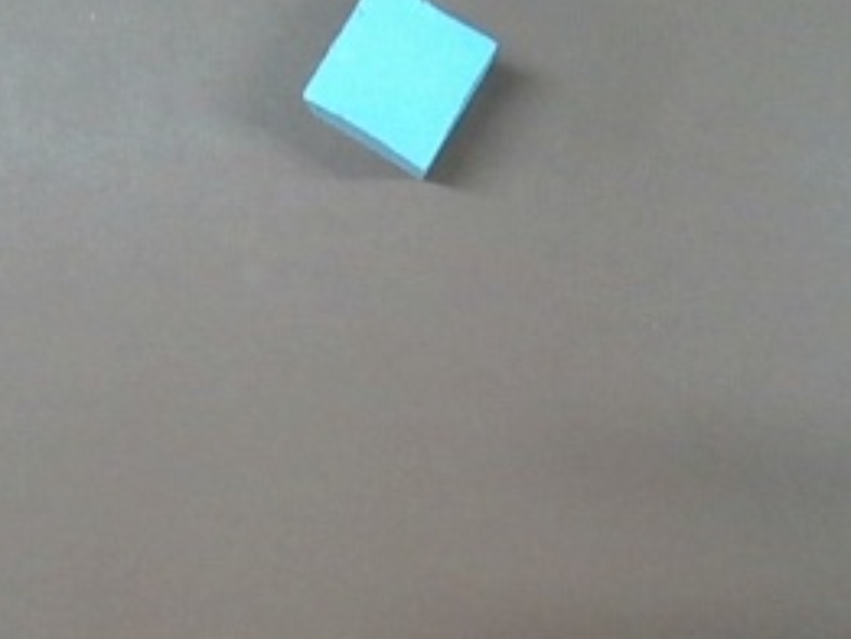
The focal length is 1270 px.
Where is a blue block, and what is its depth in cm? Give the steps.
Location: (396, 73)
Opposite edges: (360, 141), (442, 12)
Apparent size = sqrt((442 - 360)^2 + (141 - 12)^2) = 153 px
Physical size ≈ 6.1 cm
Distance from the camera = focal length * physical size / apparent size = 1270 * 6.1 / 153 = 50.6 cm
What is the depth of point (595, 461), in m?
0.61
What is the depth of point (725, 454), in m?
0.61
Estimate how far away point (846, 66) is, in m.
0.57
